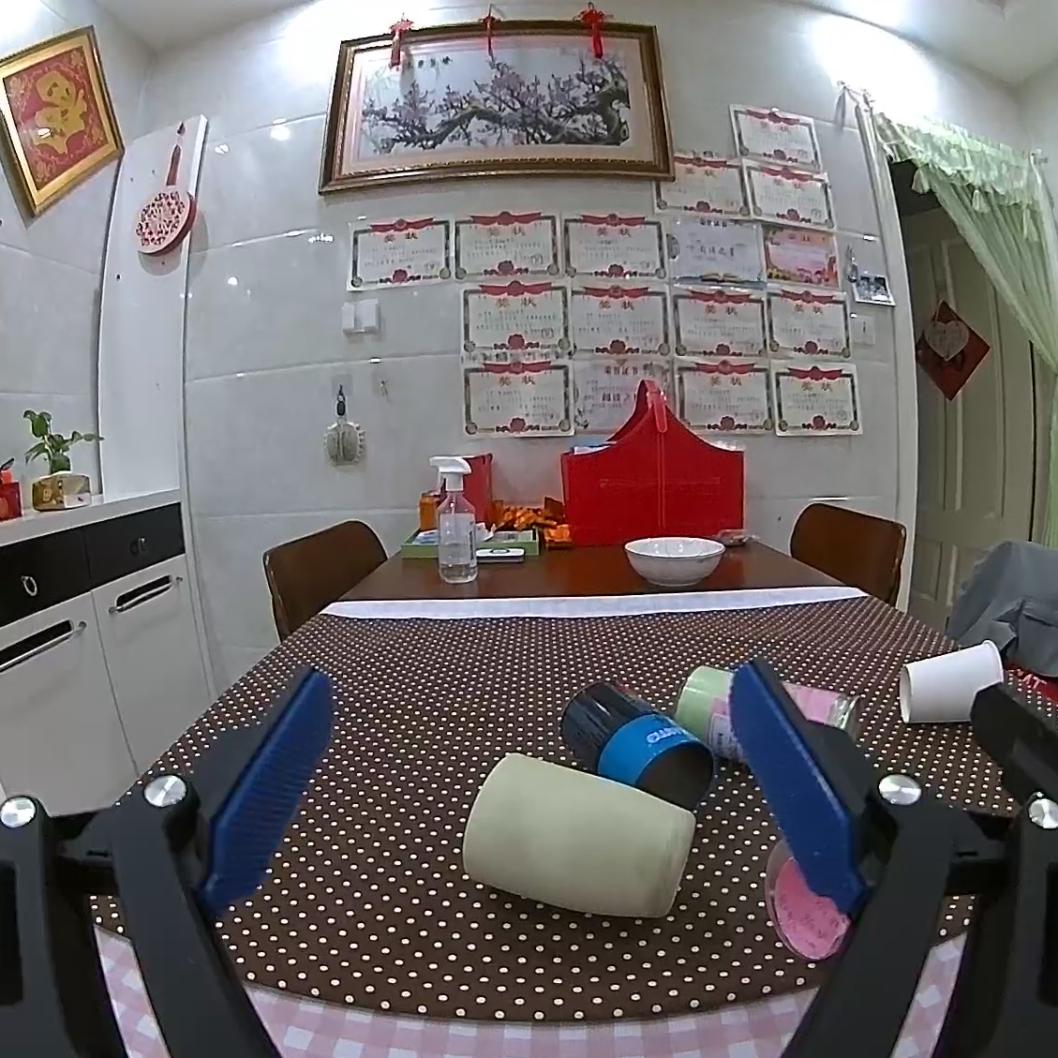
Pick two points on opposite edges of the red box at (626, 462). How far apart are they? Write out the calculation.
Actual span ≈ 42.8 cm
Opposite edges: (561, 467), (744, 454)
Apparent span = √((744 - 561)² + (467 - 454)²) = 183 px
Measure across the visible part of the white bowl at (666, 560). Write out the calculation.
Actual span ≈ 14.6 cm
Opposite edges: (630, 562), (718, 562)
Apparent span = 718 - 630 = 88 px
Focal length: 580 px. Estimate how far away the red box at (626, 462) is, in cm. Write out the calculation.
Depth = focal length × actual span / apparent span = 580 × 42.8 / 183 = 135.7 cm
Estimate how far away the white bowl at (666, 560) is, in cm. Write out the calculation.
Depth = focal length × actual span / apparent span = 580 × 14.6 / 88 = 96.2 cm
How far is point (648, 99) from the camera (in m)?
1.318
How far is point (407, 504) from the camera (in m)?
1.501
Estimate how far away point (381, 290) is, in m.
1.427
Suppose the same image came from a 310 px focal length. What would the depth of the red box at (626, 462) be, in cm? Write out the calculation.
Depth = focal length × actual span / apparent span = 310 × 42.8 / 183 = 72.5 cm
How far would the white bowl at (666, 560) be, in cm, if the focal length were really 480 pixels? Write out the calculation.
Depth = focal length × actual span / apparent span = 480 × 14.6 / 88 = 79.6 cm
